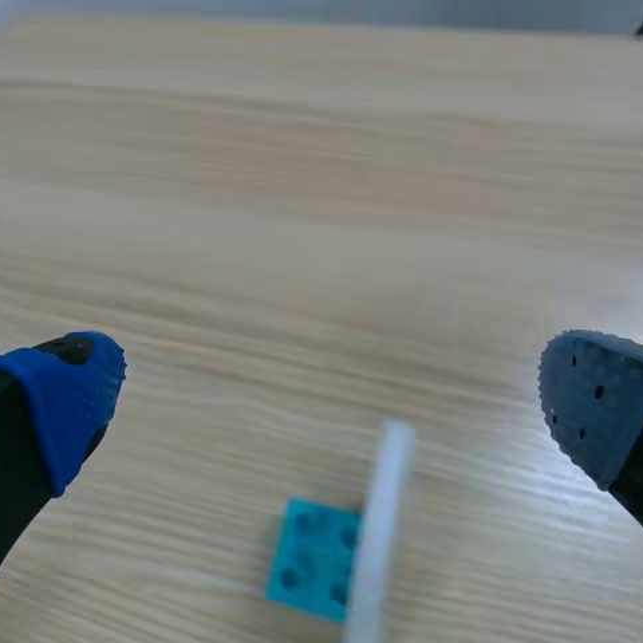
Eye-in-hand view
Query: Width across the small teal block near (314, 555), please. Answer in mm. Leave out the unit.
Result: 24
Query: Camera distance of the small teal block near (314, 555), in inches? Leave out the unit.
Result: 6.5
